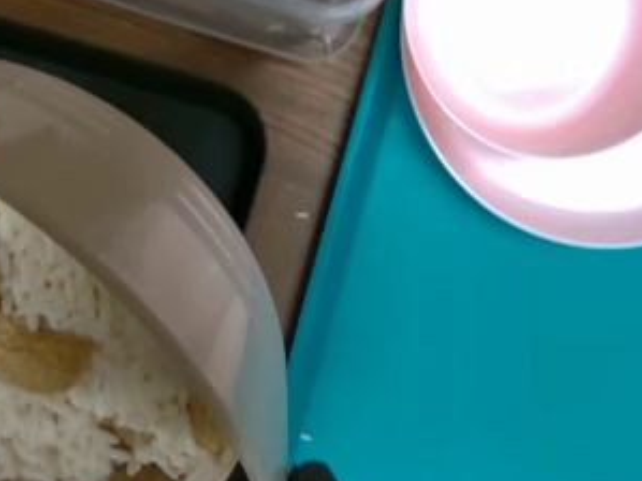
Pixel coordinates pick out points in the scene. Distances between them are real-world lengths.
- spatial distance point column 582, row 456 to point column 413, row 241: 136 millimetres
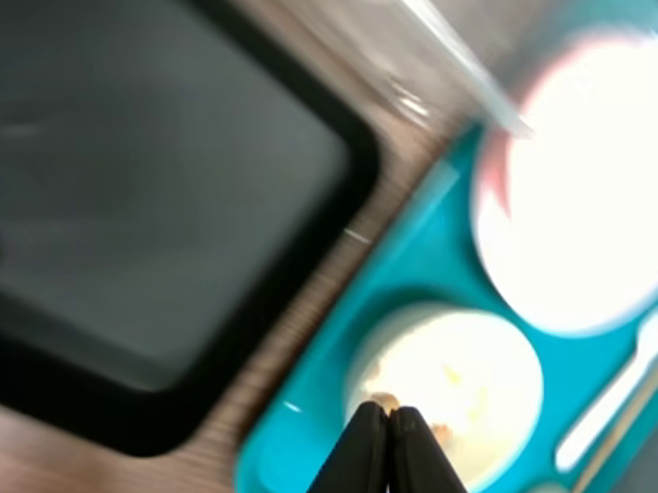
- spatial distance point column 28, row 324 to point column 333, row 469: 234 millimetres
